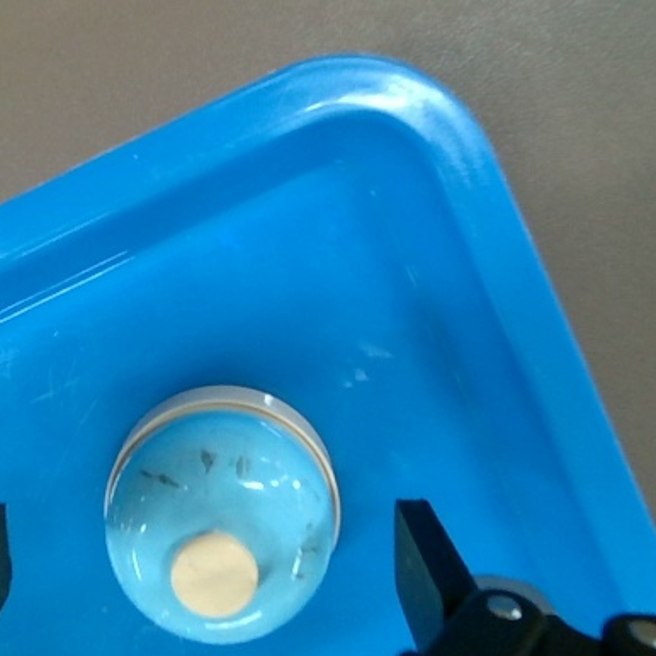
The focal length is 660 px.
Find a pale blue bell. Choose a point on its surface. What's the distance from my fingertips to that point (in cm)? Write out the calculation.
Where the fingertips would meet: at (200, 513), depth ≈ 16.4 cm
Pale blue bell: at (225, 510), depth ≈ 15.3 cm
Forward = object depth − fingertip depth = 15.3 − 16.4 = -1.1 cm
Right of the fingertips ≈ 0.7 cm
Down from the fingertips ≈ -0.5 cm
Straight-line distance = √(forward² + right² + down²) = √((-1.1)² + 0.7² + (-0.5)²) = 1.4 cm
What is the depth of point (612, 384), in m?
0.188
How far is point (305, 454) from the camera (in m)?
0.167
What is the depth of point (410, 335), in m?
0.185
